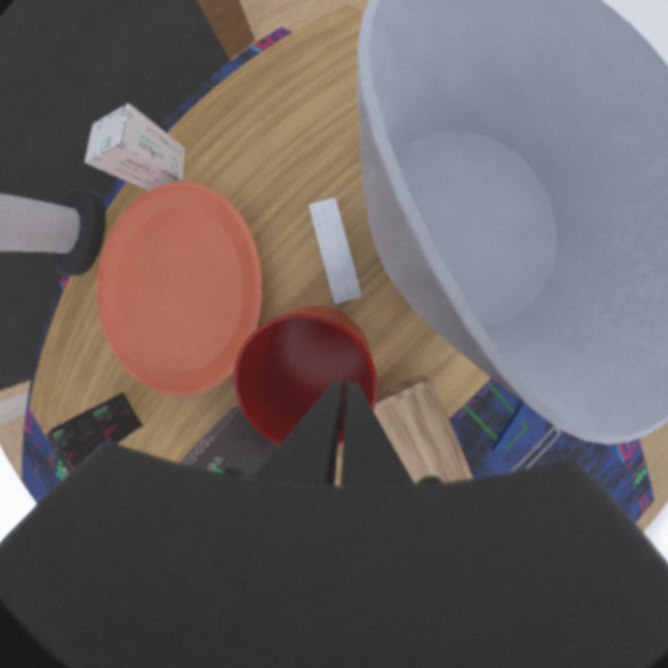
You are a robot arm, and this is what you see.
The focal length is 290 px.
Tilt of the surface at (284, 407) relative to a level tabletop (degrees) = 89
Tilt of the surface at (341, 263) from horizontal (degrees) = 0
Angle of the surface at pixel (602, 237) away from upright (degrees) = 6
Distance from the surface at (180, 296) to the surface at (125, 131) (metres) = 0.132
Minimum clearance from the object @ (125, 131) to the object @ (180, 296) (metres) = 0.005
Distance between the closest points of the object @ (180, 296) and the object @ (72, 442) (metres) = 0.037
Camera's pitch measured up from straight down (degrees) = 10
